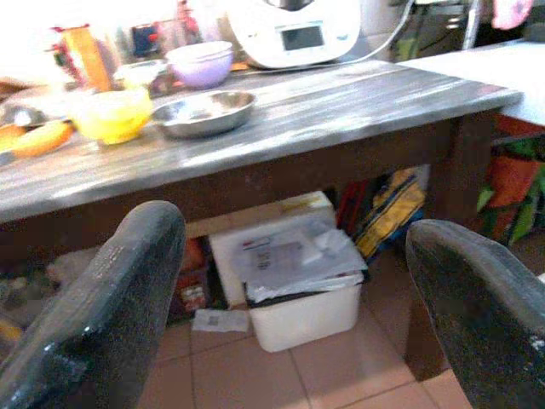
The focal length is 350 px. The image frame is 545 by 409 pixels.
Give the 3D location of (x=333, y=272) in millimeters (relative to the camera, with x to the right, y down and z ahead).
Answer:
(140, 175, 861)

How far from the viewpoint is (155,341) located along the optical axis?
78 mm

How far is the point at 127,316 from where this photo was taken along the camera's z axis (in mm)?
63

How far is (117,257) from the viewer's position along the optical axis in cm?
6.8

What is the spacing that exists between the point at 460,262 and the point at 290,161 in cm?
39.5

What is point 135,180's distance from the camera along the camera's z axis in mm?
390

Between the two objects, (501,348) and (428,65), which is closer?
(501,348)

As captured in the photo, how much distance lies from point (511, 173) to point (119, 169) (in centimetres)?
101.2

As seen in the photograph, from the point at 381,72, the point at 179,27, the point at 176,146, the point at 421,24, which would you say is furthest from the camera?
the point at 421,24

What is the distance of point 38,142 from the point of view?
491 millimetres

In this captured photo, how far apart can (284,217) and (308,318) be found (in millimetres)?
288

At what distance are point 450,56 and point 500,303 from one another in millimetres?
814

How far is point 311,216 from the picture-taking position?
102.5 cm

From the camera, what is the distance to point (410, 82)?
58.3cm

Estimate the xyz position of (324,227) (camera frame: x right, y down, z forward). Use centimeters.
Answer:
(13.3, 7.4, 98.3)

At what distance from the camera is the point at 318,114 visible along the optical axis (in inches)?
19.43

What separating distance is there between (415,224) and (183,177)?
33.9cm

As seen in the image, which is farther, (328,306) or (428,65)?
(328,306)

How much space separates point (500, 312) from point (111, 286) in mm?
71

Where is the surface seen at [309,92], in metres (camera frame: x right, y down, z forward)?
(0.057, -0.190, 0.604)

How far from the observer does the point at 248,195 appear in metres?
0.48

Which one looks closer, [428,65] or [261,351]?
[428,65]

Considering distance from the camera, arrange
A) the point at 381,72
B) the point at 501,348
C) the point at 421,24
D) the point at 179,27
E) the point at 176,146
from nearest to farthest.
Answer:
the point at 501,348 < the point at 176,146 < the point at 381,72 < the point at 179,27 < the point at 421,24
